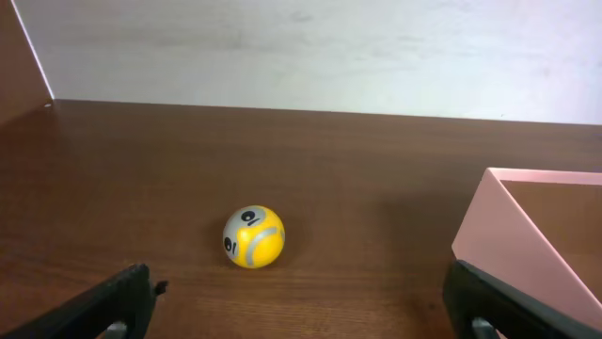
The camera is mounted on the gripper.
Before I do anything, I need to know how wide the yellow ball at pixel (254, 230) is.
0.057 meters
